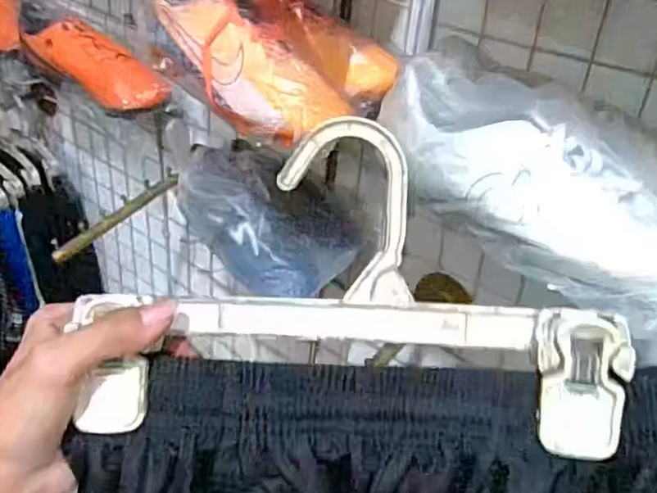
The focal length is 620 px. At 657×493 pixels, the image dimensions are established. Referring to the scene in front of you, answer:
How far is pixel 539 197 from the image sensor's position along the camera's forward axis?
399 mm

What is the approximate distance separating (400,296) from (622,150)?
22.7 centimetres

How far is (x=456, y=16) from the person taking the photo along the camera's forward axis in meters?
0.566

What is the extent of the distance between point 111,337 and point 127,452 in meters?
0.055

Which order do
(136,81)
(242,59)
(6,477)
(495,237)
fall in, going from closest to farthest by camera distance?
(6,477) → (495,237) → (242,59) → (136,81)

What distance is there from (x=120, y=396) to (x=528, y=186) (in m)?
0.276

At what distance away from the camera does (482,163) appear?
1.361 ft

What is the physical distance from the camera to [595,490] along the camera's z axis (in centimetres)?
27.7

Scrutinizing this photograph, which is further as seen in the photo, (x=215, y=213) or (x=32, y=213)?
(x=32, y=213)

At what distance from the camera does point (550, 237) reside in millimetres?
397

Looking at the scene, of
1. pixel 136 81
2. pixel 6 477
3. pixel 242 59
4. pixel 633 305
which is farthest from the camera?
pixel 136 81

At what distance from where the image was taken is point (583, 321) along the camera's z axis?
0.272 m

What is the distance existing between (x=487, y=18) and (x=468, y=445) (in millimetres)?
404

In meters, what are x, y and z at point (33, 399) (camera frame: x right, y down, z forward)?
(-0.121, 0.063, 0.255)

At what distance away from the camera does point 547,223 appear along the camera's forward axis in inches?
15.64

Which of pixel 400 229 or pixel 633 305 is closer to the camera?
pixel 400 229

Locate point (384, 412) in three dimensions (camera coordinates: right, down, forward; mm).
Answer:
(25, 73, 274)

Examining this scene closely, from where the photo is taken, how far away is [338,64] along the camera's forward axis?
53.2 cm

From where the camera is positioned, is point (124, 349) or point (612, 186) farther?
point (612, 186)

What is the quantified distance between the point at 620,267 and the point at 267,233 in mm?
350

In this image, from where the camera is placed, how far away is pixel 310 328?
0.948ft

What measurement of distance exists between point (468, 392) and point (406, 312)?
1.75 inches

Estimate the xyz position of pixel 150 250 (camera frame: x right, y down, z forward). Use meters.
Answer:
(-0.317, 0.007, 1.108)
